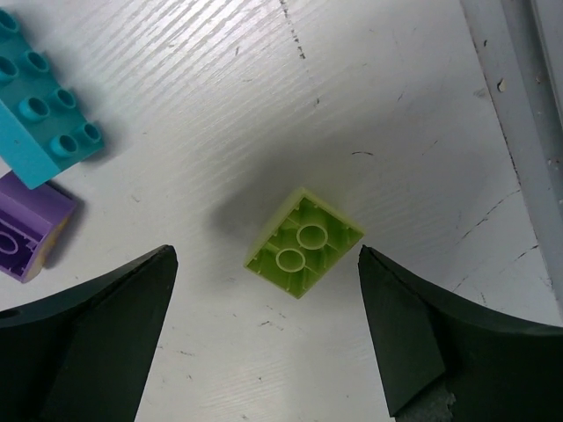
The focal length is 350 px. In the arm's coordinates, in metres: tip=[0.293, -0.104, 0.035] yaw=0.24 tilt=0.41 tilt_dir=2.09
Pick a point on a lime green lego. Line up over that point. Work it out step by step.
Lime green lego: pixel (308, 235)
Going straight down, the gripper lands at: (269, 245)
Error right in the picture ≈ 0.017 m
Error up in the picture ≈ 0.007 m
Picture right, in the arm's axes = (cos(yaw), sin(yaw)) = (cos(0.24), sin(0.24)) = (0.971, 0.238)
Picture up, in the arm's axes = (-sin(yaw), cos(yaw)) = (-0.238, 0.971)
Move = error right × picture right + error up × picture up = 0.017 × (0.971, 0.238) + 0.007 × (-0.238, 0.971) = (0.015, 0.011) m
Target = tip + move = (0.293, -0.104) + (0.015, 0.011) = (0.308, -0.093) m
Length of the move = √(0.015² + 0.011²) = 0.019 m
Lined up already (within 0.02 m)? 0.019 < 0.02, so yes
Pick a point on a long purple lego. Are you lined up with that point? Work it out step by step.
Long purple lego: pixel (33, 215)
Going straight down, the gripper lands at: (269, 245)
Error right in the picture ≈ -0.114 m
Error up in the picture ≈ 0.008 m
Picture right, in the arm's axes = (cos(yaw), sin(yaw)) = (cos(0.24), sin(0.24)) = (0.971, 0.238)
Picture up, in the arm's axes = (-sin(yaw), cos(yaw)) = (-0.238, 0.971)
Move = error right × picture right + error up × picture up = -0.114 × (0.971, 0.238) + 0.008 × (-0.238, 0.971) = (-0.113, -0.019) m
Target = tip + move = (0.293, -0.104) + (-0.113, -0.019) = (0.180, -0.123) m
Length of the move = √((-0.113)² + (-0.019)²) = 0.115 m
Lined up (within 0.02 m)? 0.115 ≥ 0.02, so no
